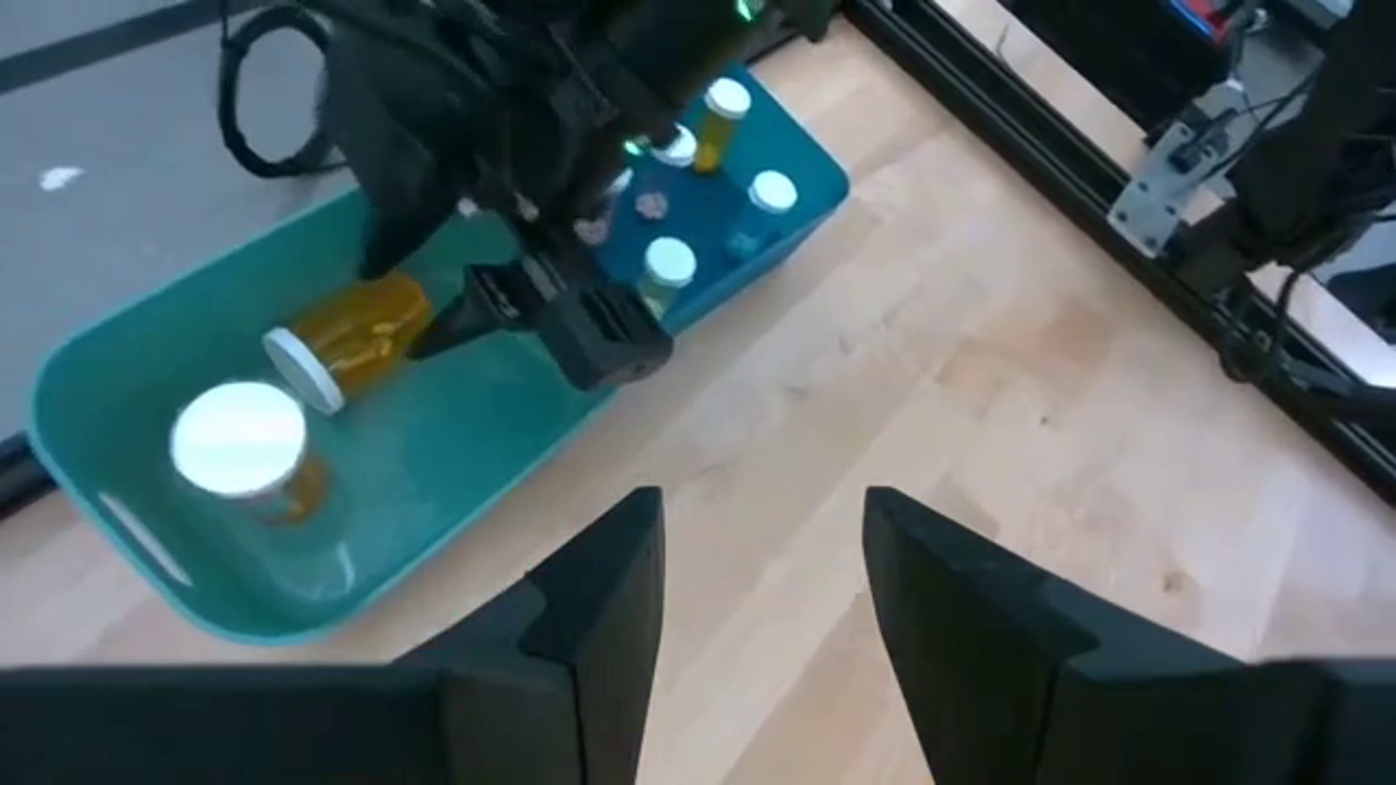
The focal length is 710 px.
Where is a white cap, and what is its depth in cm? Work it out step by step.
Pixel: (241, 428)
Endpoints: (238, 382), (238, 498)
Span in pixels = 498 − 382 = 116 px
Physical span ≈ 4.6 cm
Depth = focal length × physical span / span in pixels = 710 × 4.6 / 116 = 28.2 cm
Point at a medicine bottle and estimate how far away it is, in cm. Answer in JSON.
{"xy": [670, 262], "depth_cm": 36.5}
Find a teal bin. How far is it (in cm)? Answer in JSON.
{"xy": [428, 448], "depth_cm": 35.1}
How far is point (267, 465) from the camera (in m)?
0.264
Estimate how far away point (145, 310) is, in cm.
26.8
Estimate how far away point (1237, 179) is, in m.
0.507
